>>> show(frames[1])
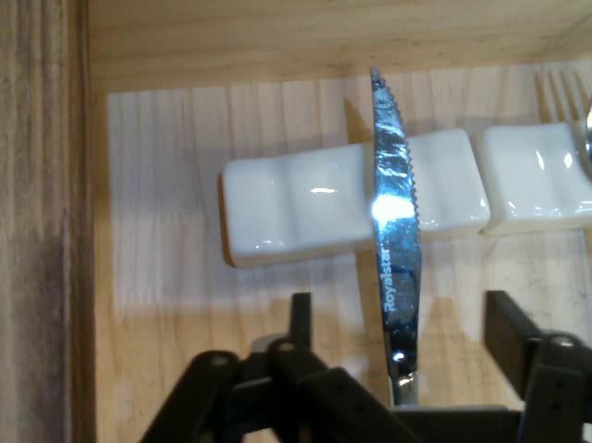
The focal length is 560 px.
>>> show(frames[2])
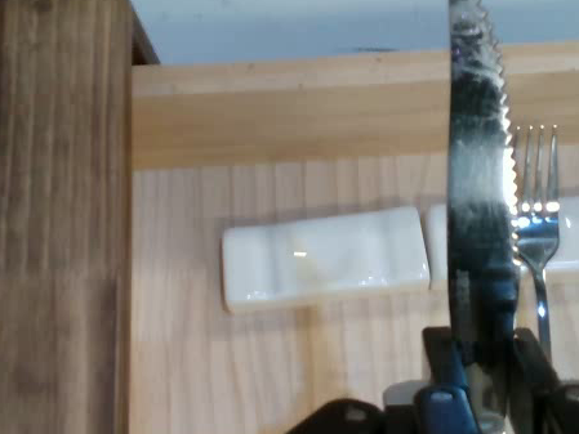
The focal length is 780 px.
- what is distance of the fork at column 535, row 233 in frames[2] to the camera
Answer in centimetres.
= 38.7
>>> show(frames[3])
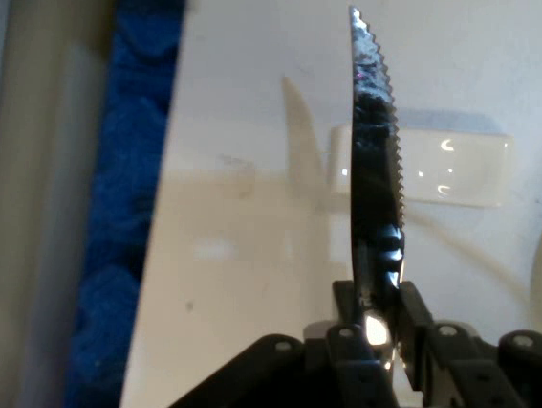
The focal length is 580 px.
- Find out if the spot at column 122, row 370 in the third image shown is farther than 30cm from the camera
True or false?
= true
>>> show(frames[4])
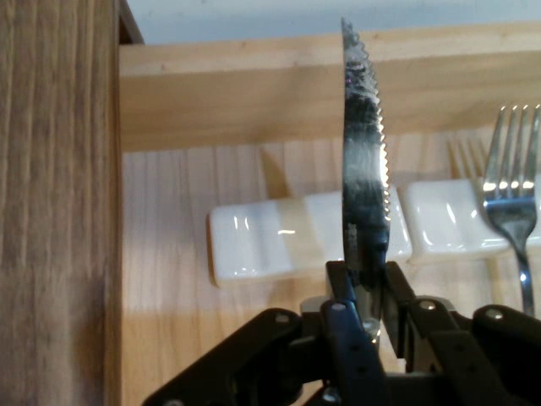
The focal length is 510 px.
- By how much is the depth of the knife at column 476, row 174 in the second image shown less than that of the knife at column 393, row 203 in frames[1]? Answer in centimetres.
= 5.8
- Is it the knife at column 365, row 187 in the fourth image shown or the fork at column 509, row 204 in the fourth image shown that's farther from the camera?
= fork
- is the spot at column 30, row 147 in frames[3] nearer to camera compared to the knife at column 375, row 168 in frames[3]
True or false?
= false
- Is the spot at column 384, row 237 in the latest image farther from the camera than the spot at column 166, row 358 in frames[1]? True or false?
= false
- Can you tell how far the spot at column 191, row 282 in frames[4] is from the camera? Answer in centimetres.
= 28.4
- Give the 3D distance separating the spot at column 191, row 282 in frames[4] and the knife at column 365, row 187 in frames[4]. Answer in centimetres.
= 15.1
